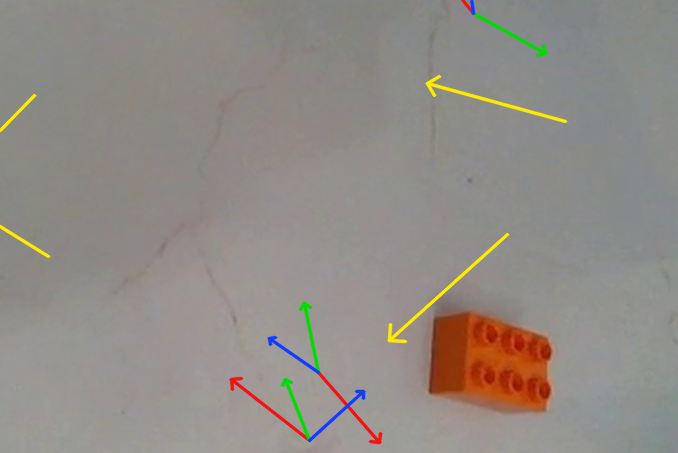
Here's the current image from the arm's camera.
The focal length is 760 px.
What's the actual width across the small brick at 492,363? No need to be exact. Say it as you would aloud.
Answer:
Three centimetres.
